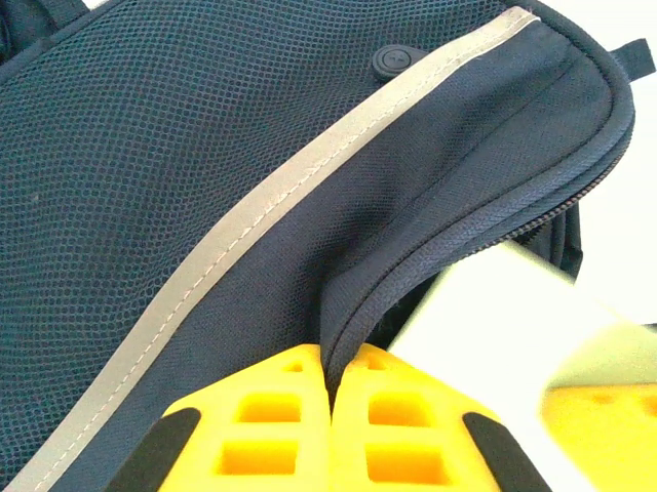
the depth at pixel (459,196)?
About 9.0 centimeters.
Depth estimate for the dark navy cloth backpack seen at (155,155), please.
About 12.1 centimeters from the camera.
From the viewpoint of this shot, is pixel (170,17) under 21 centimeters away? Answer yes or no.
Yes.
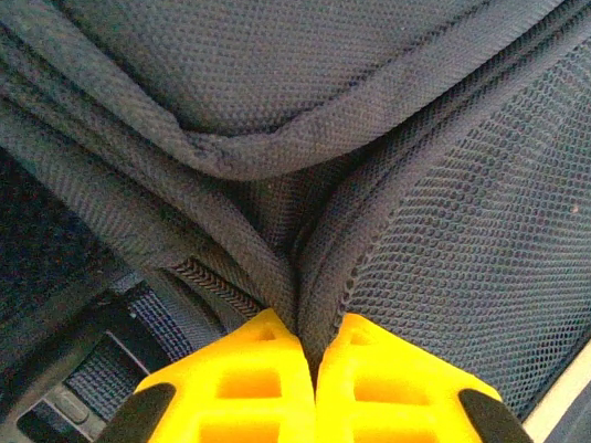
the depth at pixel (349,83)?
About 8.1 centimeters.
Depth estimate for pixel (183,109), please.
About 7.0 centimeters from the camera.
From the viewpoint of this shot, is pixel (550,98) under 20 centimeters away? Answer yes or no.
Yes.
